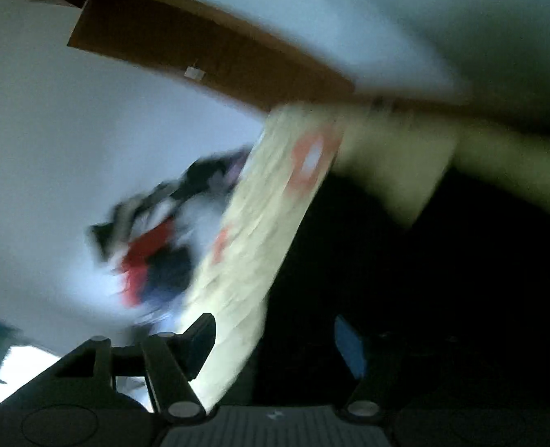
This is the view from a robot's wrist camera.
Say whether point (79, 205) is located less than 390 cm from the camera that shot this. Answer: yes
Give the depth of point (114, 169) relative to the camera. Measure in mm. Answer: 2275 mm
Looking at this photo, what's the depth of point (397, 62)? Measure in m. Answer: 0.773 m
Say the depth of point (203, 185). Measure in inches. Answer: 87.6 in
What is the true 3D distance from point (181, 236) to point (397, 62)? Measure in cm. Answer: 175.3 cm
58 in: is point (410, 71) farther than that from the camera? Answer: no
